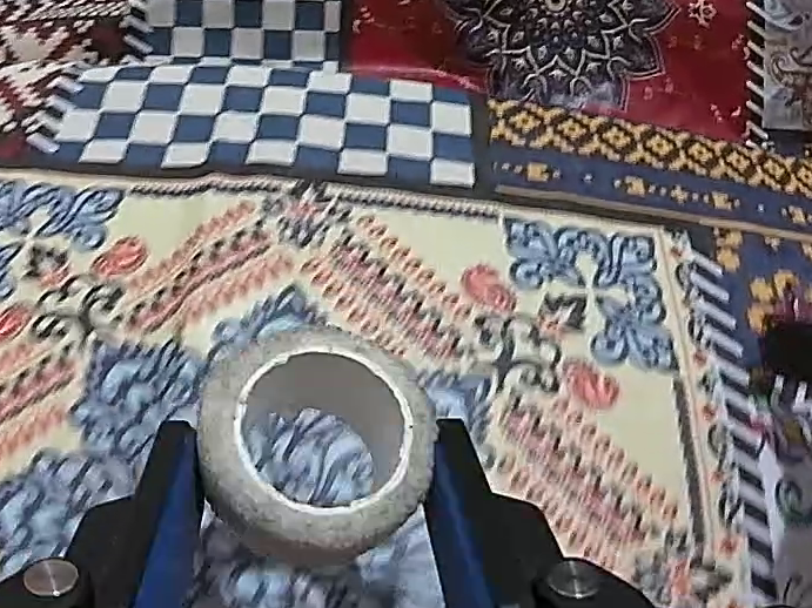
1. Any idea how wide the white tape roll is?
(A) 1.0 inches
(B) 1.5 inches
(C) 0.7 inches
B
